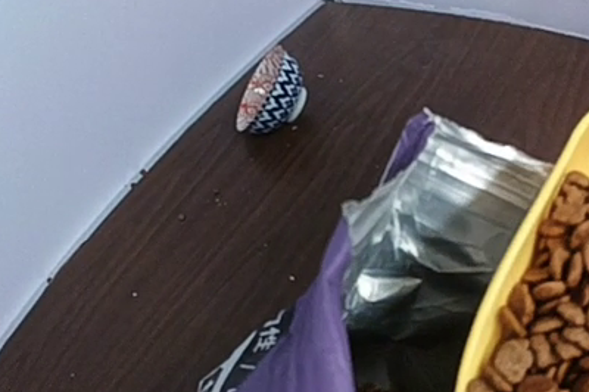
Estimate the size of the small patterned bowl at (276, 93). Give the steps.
Real size ≈ 9.8 cm
Opposite edges: (257, 133), (294, 59)
Size in the image = sqrt((294 - 257)^2 + (133 - 59)^2) = 83 px
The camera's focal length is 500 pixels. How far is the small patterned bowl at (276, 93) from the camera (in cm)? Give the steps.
Depth = focal length * real size / size in the image = 500 * 9.8 / 83 = 59.0 cm
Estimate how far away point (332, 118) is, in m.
0.613
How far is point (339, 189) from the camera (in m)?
0.533
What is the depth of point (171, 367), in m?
0.432
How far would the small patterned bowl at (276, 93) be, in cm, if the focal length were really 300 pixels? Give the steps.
Depth = focal length * real size / size in the image = 300 * 9.8 / 83 = 35.4 cm
